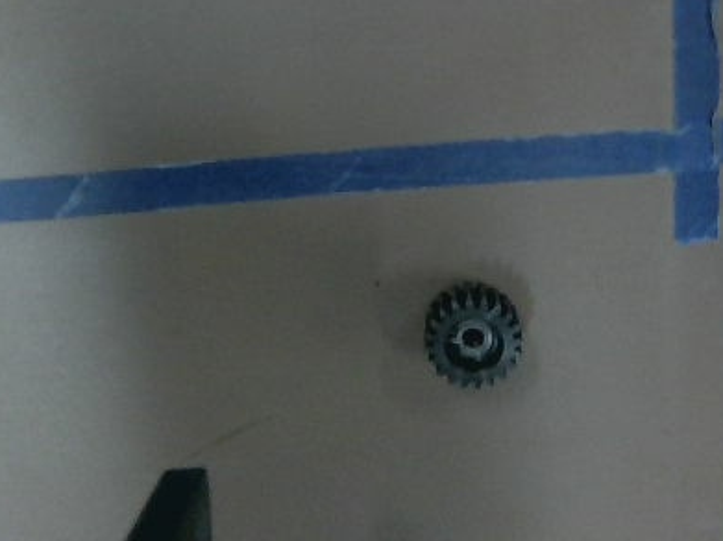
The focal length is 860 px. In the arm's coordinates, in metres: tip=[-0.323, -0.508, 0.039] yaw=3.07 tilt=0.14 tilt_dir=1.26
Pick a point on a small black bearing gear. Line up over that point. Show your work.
Small black bearing gear: at (474, 324)
Going straight down, the gripper lands at: (459, 395)
Gap right in the image ~ 0.004 m
Gap up in the image ~ 0.015 m
Image right, in the arm's axes = (cos(yaw), sin(yaw)) = (cos(3.07), sin(3.07)) = (-0.997, 0.072)
Image up, in the arm's axes = (-sin(yaw), cos(yaw)) = (-0.072, -0.997)
Move = gap right * image right + gap up * image up = 0.004 * (-0.997, 0.072) + 0.015 * (-0.072, -0.997) = (-0.005, -0.015) m
New position = tip + move = (-0.323, -0.508) + (-0.005, -0.015) = (-0.328, -0.523) m
Length of the move = sqrt((-0.005)**2 + (-0.015)**2) = 0.016 m
Lined up before moving (within 0.02 m)? 0.016 < 0.02, so yes
